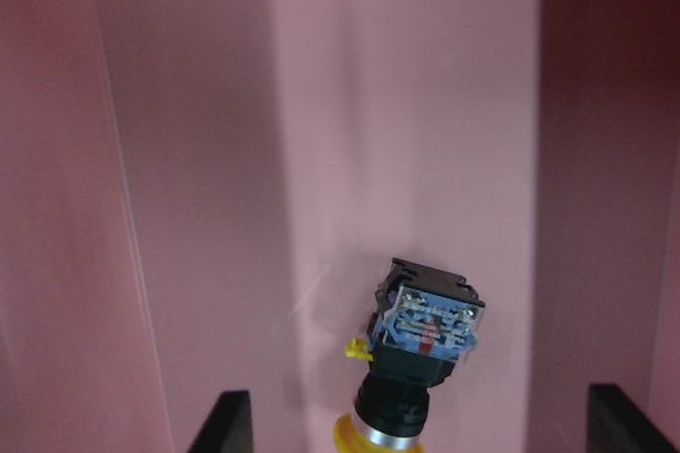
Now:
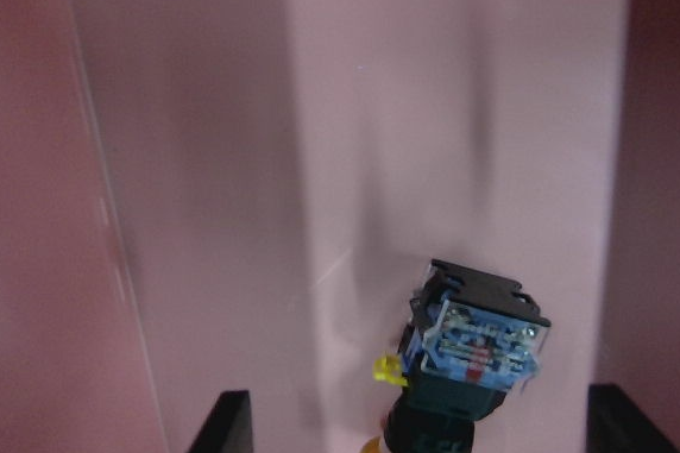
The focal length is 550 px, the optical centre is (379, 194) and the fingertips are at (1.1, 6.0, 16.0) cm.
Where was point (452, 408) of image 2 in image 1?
[409, 376]
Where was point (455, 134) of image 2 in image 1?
[408, 155]
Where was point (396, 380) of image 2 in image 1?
[363, 356]
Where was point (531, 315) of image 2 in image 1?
[471, 298]
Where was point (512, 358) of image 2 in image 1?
[456, 333]
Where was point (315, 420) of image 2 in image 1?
[297, 398]
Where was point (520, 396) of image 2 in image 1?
[464, 367]
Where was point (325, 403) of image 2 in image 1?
[305, 384]
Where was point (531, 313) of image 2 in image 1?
[471, 297]
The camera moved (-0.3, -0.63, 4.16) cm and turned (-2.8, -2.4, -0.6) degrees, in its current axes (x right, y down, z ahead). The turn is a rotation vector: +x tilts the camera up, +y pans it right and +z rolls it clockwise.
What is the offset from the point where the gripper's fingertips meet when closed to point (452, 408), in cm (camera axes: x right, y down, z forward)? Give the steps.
Match in image 1: (409, 376)
Lens distortion: small
Corrected for the turn = (409, 376) rotated by (2.8, 2.4, 0.6) degrees = (430, 348)
Disparity in y = 348 − 408 = -60 px
Pixels from centre = 348 − 194 = 154 px
Depth = (focal length × move down − pixels from centre × move ahead) / disparity = (550 × (-0.63) − 154 × 4.16) / (-60) = (-346.5 − 640.64) / (-60) = -987.14 / (-60) = 16.5 cm
Right of the camera = (x − centre x) × depth / focal length = (452 − 379) × 16.5 / 550 = 2.2 cm
Down from the camera = (y − centre y) × depth / focal length = (408 − 194) × 16.5 / 550 = 6.4 cm
From the fingertips = (right, down, depth) − fingertips = (2.2, 6.4, 16.5) − (1.1, 6.0, 16.0) = (1.1, 0.4, 0.5) cm
Between the fingers? yes
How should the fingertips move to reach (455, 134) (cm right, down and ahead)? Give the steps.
Match in image 1: (408, 155)
Lens distortion: small
Corrected for the turn = (408, 155) rotated by (2.8, 2.4, 0.6) degrees = (432, 128)
Disparity in x = 432 − 455 = -23 px
Pixels from centre = 432 − 379 = 53 px
Depth = (focal length × move right − pixels from centre × move ahead) / disparity = (550 × (-0.3) − 53 × 4.16) / (-23) = (-165 − 220.48) / (-23) = -385.48 / (-23) = 16.8 cm
Right of the camera = (x − centre x) × depth / focal length = (455 − 379) × 16.8 / 550 = 2.3 cm
Down from the camera = (y − centre y) × depth / focal length = (134 − 194) × 16.8 / 550 = -1.8 cm
From the fingertips = (right, down, depth) − fingertips = (2.3, -1.8, 16.8) − (1.1, 6.0, 16.0) = (1.2, -7.8, 0.8) cm
Between the fingers? no
